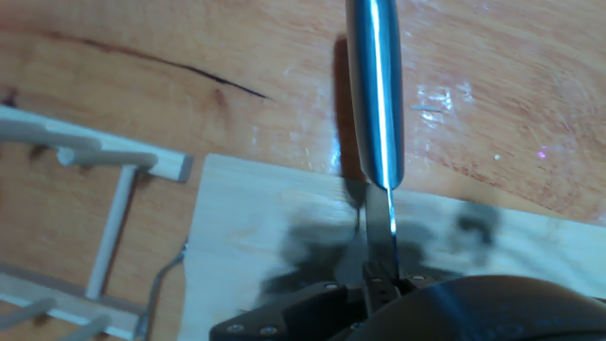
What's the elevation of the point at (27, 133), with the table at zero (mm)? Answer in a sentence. Measured up from the table, the point at (27, 133) is at 96mm.
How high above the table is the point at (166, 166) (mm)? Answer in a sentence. The point at (166, 166) is 21mm above the table.
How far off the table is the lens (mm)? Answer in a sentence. The camera is 311mm above the table.
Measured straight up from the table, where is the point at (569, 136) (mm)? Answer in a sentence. Measured up from the table, the point at (569, 136) is at 0mm.
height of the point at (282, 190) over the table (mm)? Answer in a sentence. Measured up from the table, the point at (282, 190) is at 17mm.
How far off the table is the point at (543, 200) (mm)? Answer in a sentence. The point at (543, 200) is 0mm above the table.
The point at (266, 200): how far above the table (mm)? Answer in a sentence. Relative to the table, the height of the point at (266, 200) is 17mm.
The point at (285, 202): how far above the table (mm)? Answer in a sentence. Measured up from the table, the point at (285, 202) is at 17mm.
